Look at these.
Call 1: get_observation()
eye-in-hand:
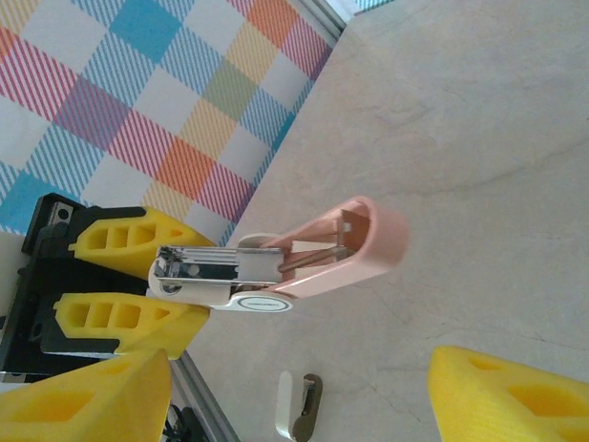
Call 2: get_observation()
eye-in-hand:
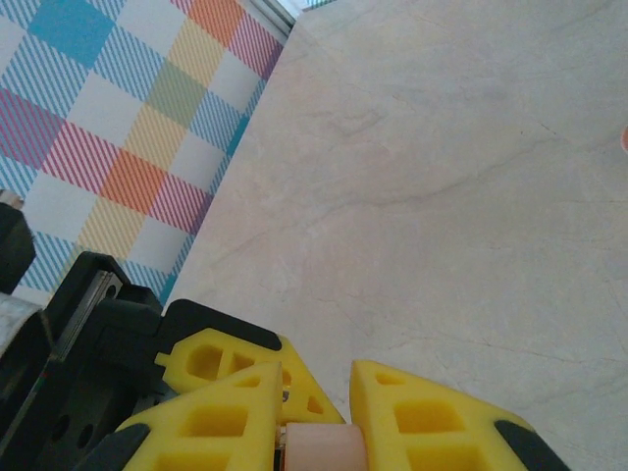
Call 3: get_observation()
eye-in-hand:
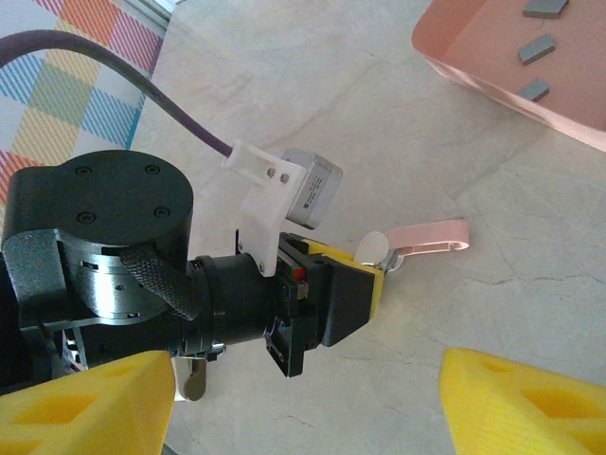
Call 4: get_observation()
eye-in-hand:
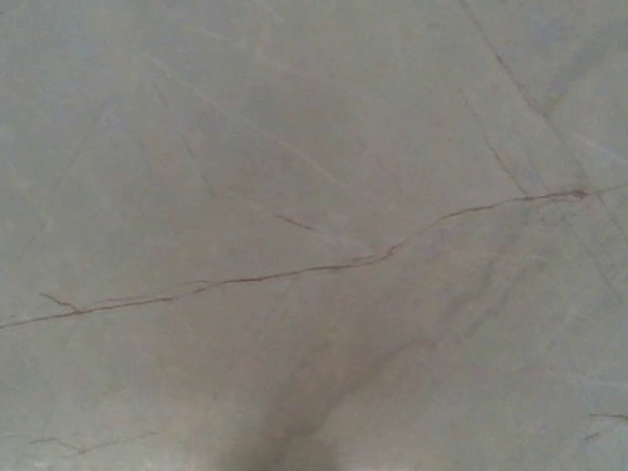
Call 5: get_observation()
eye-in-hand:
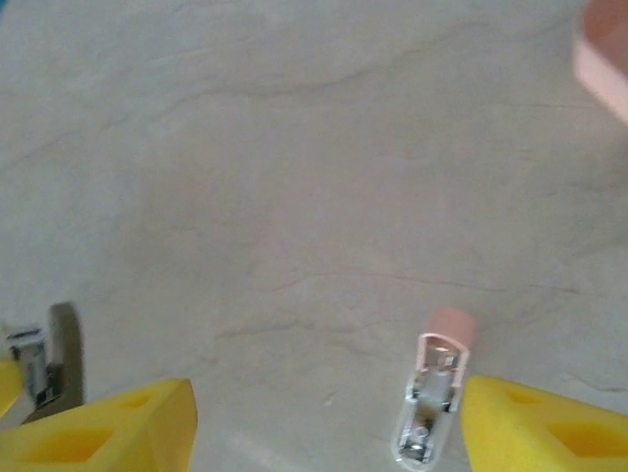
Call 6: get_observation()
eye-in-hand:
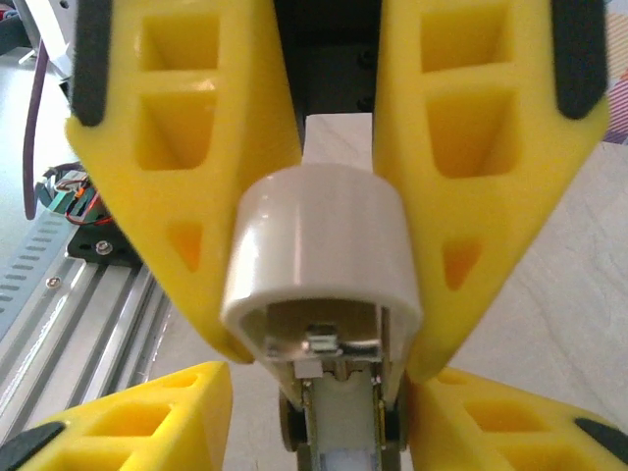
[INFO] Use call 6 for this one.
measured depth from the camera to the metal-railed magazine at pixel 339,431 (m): 0.079
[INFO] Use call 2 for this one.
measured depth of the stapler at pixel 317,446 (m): 0.070
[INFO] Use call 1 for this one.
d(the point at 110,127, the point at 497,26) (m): 0.583
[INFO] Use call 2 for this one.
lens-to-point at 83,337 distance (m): 0.116
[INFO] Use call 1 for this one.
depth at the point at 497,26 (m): 0.445
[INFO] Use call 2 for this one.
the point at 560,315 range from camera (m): 0.275
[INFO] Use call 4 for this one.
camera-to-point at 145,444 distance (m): 0.117
